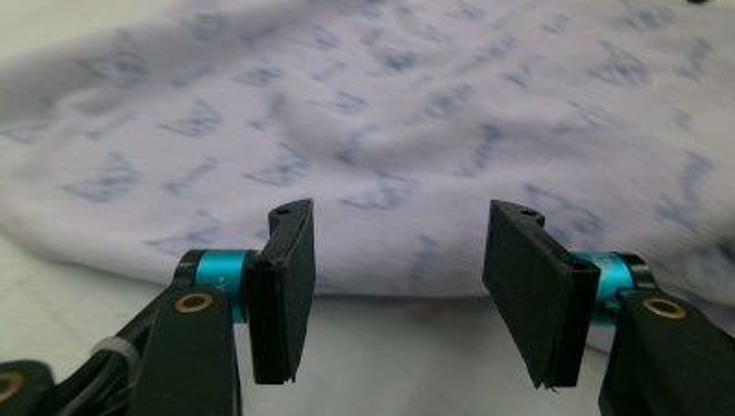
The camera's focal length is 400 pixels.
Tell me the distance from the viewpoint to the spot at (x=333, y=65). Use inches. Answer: 9.8 in
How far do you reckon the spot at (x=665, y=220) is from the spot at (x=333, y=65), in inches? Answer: 7.5 in
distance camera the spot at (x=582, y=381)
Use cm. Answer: 13.5 cm
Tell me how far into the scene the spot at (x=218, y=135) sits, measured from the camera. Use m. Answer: 0.205 m
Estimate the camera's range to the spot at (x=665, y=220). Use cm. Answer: 12.7 cm
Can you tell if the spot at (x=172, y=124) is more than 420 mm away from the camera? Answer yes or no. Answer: No
